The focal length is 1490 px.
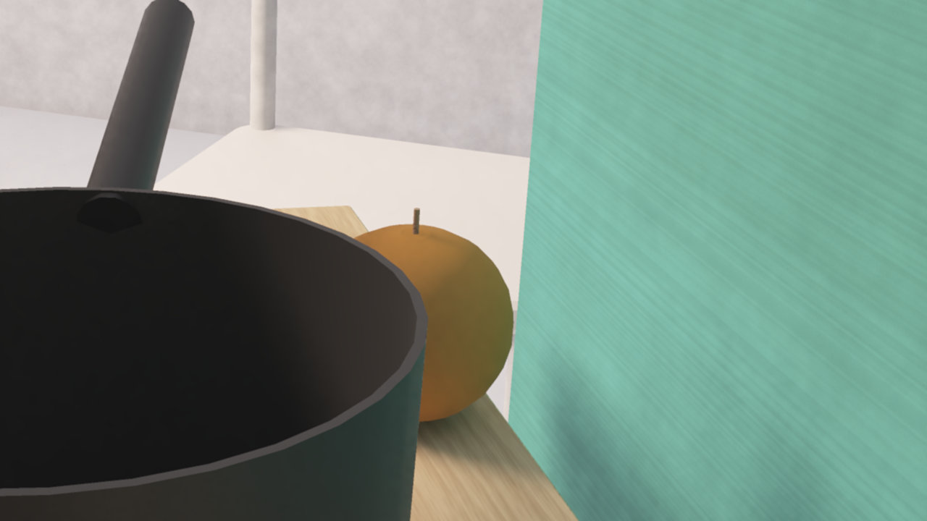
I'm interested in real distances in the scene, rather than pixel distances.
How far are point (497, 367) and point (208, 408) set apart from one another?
0.12 metres

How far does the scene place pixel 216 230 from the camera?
1.595ft

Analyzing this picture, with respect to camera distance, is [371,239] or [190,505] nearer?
[190,505]

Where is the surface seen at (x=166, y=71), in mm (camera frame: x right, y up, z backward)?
(-114, 73, -574)

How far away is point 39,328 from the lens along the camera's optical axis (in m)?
0.50

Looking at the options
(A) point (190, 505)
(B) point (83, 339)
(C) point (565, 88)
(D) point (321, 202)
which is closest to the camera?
(A) point (190, 505)

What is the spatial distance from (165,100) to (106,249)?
3.37 inches

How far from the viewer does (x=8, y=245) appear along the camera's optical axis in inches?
19.06

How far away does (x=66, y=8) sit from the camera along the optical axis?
3205 mm

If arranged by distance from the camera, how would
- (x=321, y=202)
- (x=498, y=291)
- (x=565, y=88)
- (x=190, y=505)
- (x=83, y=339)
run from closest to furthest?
1. (x=190, y=505)
2. (x=83, y=339)
3. (x=498, y=291)
4. (x=565, y=88)
5. (x=321, y=202)

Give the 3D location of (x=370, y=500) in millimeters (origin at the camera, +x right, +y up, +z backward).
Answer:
(-23, -59, -365)

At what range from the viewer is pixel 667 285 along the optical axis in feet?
2.33

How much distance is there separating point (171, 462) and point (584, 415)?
34.6cm

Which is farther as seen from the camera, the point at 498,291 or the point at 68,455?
the point at 498,291

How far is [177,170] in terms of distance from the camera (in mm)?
1506

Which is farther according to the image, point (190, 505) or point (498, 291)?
point (498, 291)

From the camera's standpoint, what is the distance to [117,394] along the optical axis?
51.0 cm

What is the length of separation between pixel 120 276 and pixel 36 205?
36 millimetres

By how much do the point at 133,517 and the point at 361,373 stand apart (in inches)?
6.02

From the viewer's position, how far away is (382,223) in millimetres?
1397

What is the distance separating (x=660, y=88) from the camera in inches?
27.80

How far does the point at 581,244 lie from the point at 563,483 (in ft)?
0.47

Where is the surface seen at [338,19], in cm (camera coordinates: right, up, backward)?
(-25.8, 49.8, -307.1)
